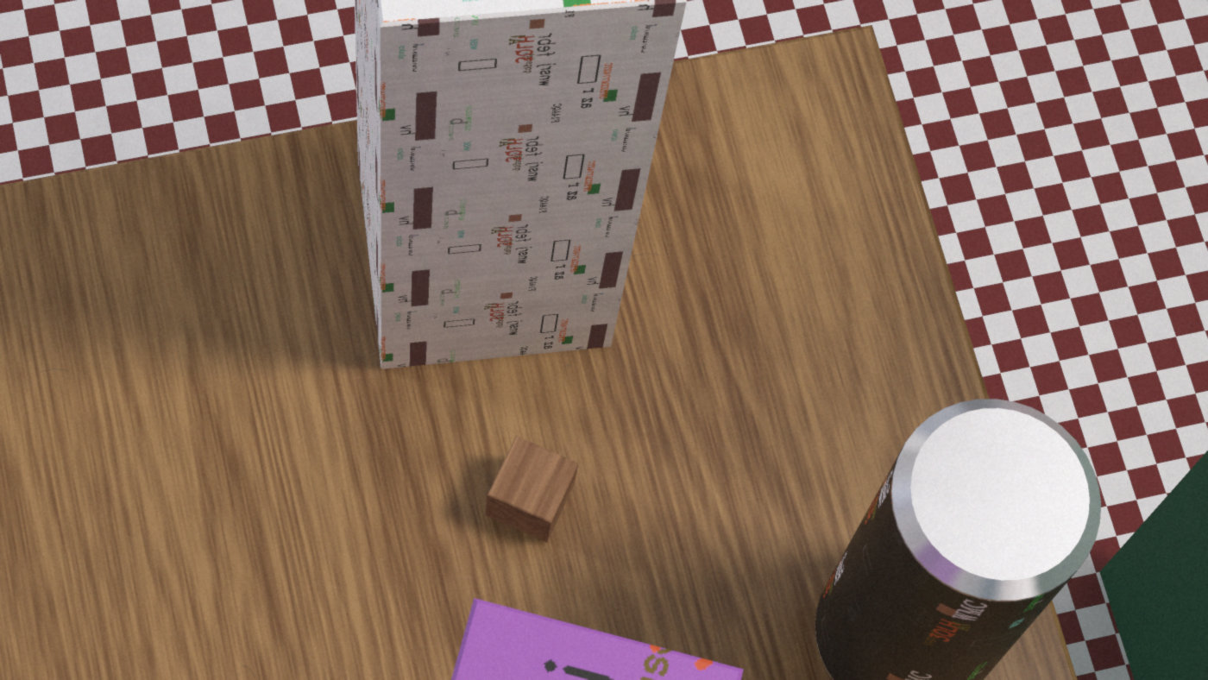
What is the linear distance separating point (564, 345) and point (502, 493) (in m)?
0.057

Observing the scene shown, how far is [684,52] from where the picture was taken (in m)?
1.855

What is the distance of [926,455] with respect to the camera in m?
0.653

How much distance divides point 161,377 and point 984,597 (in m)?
0.273

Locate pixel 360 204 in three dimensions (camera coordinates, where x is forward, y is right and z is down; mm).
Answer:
(813, -76, -42)

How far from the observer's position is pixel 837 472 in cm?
79.3

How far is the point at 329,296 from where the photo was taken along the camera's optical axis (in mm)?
801

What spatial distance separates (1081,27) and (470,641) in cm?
148.9

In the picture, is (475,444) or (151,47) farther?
(151,47)

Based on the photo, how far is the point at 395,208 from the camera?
26.96 inches

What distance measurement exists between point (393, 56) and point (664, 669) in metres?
0.192

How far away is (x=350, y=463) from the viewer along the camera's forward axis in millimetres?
782

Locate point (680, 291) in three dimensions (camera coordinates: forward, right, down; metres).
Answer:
(0.811, 0.024, -0.015)

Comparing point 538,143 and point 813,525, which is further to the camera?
point 813,525

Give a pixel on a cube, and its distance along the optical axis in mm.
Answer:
[531, 488], 762 mm

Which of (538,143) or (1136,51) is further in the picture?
(1136,51)

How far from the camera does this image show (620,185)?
0.691m

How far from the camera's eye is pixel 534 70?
62.2 cm
